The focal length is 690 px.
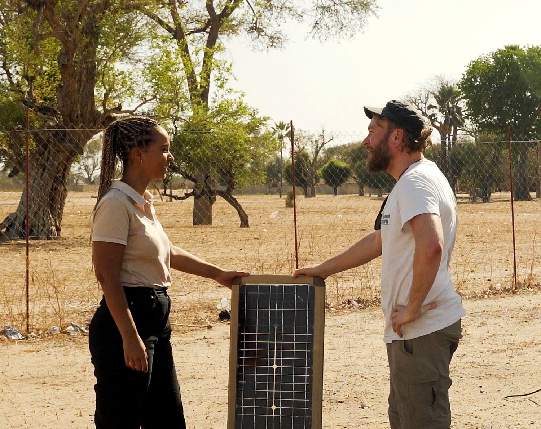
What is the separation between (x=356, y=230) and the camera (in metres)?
21.9

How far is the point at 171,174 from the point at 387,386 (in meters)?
15.9

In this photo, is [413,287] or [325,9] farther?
[325,9]

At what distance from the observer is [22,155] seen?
2489 centimetres

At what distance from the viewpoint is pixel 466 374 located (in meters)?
5.94

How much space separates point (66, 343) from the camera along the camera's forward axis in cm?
739

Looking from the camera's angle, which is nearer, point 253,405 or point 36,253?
point 253,405

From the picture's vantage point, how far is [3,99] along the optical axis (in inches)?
907

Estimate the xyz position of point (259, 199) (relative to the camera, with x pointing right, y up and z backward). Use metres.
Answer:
(-0.76, 1.05, -49.38)

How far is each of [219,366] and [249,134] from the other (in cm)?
1807

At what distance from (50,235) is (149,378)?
18944 mm

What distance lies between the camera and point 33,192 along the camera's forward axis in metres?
21.2

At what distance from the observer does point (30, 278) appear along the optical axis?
12.3 meters

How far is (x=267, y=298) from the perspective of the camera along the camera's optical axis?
11.4ft

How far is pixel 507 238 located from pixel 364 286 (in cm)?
941

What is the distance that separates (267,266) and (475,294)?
4259 millimetres

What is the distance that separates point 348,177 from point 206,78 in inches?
339

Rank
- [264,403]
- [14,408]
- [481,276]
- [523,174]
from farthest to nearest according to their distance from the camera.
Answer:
[523,174] > [481,276] > [14,408] > [264,403]

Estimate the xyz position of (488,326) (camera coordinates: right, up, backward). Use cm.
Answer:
(246, -127, -782)

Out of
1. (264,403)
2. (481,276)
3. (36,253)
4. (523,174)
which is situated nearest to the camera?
(264,403)

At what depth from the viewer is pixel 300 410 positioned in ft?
11.1

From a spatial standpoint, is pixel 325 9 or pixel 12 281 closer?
pixel 12 281

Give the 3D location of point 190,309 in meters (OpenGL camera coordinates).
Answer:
(-1.07, -1.26, -9.20)
